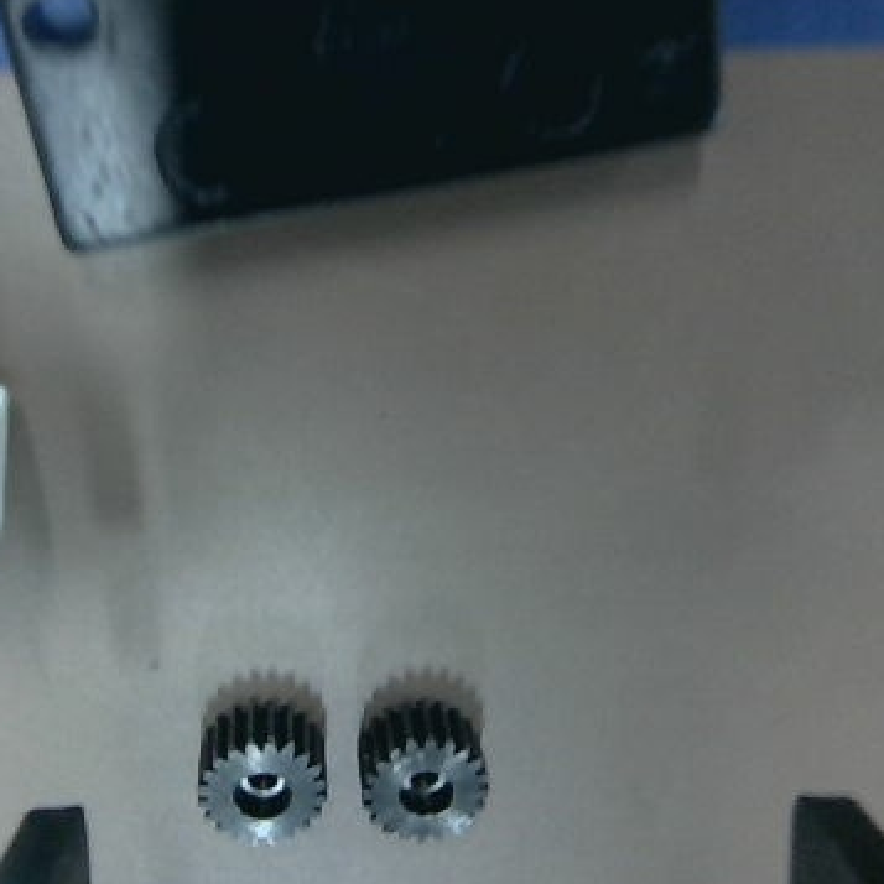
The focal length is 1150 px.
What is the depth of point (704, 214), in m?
0.167
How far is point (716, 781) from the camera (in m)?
0.207
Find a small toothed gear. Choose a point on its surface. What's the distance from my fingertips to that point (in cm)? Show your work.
Where the fingertips would meet: pixel (432, 827), depth ≈ 16.0 cm
Small toothed gear: pixel (422, 763), depth ≈ 19.1 cm
Ahead = object depth − fingertip depth = 19.1 − 16.0 = 3.1 cm
Right of the fingertips ≈ 0.1 cm
Down from the fingertips ≈ 0.1 cm
Distance = √(ahead² + right² + down²) = √(3.1² + 0.1² + 0.1²) = 3.1 cm
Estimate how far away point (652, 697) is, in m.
0.200
